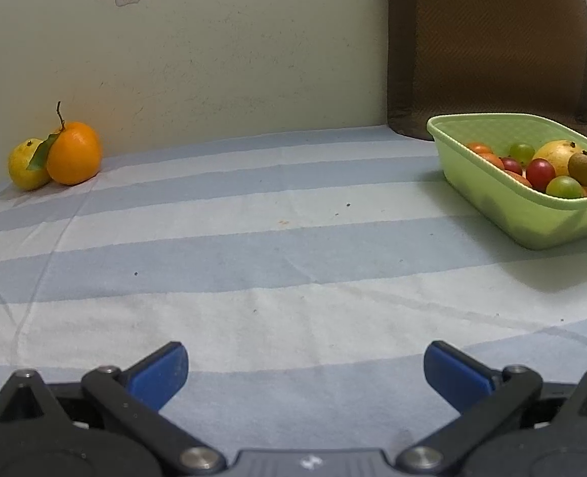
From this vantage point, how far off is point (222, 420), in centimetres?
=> Approx. 16.4 centimetres.
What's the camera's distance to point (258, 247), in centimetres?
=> Approx. 26.9 centimetres.
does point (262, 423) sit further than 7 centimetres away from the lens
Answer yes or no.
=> Yes.
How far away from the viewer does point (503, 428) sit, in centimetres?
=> Approx. 6.4 centimetres.
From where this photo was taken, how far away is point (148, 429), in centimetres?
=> Approx. 6.6 centimetres.
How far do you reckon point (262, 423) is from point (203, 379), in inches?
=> Approx. 1.6 inches.
